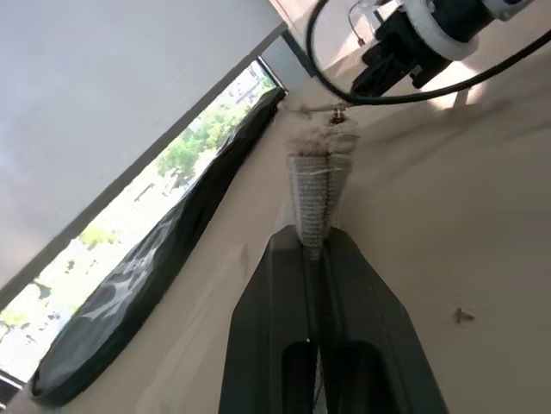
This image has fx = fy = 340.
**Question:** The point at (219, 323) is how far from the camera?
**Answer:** 0.265 metres

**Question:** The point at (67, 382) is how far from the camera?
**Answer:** 0.357 metres

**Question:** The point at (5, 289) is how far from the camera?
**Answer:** 0.631 metres

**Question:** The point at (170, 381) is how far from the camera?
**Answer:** 0.252 metres

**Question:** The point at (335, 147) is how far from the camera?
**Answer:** 0.073 metres

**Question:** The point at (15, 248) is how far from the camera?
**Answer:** 0.677 metres

